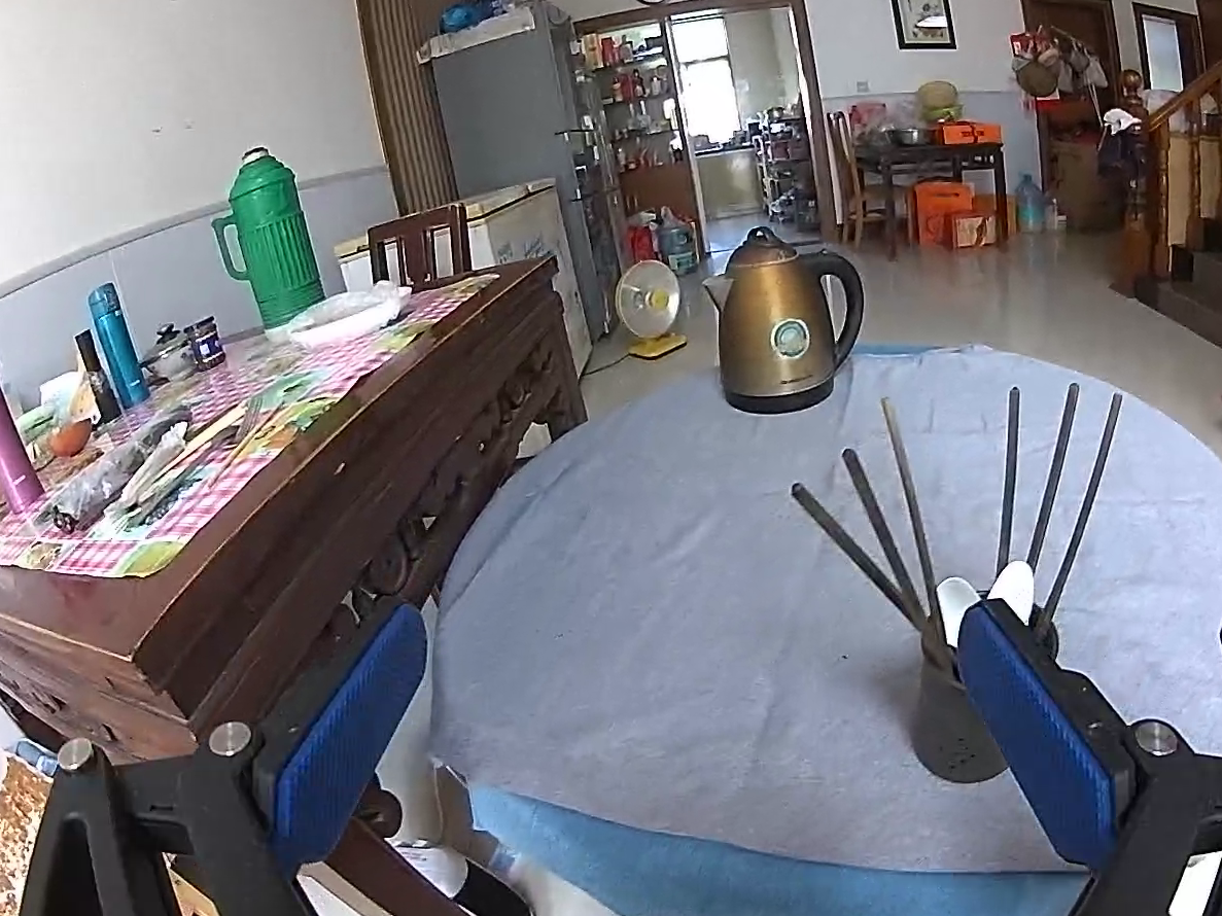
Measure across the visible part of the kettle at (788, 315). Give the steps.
Physical size ≈ 23.7 cm
Edges: (774, 233), (804, 408)
Size in pixels = √((804 - 774)² + (408 - 233)²) = 178 px
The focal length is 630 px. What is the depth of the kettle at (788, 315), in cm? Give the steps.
Distance from the camera = focal length × physical size / size in pixels = 630 × 23.7 / 178 = 83.9 cm
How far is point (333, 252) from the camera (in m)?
1.95
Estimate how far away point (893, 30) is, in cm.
398.4
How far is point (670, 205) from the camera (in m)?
4.63
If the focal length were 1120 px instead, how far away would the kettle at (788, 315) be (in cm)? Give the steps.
Distance from the camera = focal length × physical size / size in pixels = 1120 × 23.7 / 178 = 149.1 cm
